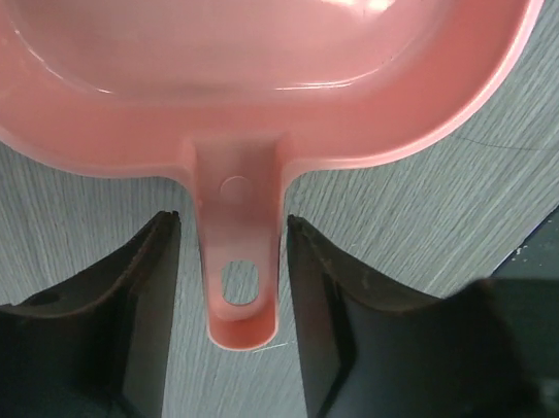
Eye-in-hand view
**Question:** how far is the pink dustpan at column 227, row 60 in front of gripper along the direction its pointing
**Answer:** 0.8 in

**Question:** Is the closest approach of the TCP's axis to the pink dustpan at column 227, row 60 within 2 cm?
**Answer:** no

